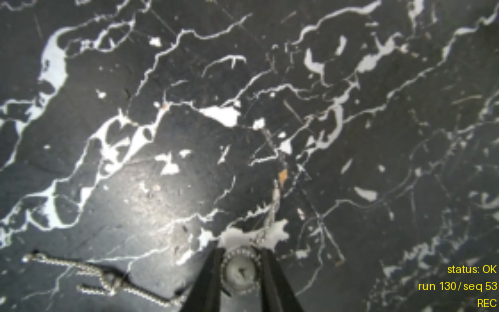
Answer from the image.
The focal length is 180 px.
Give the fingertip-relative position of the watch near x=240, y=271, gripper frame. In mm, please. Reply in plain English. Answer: Your fingertips get to the watch near x=240, y=271 if you move the hand 6 mm to the left, 0 mm down and 6 mm back.
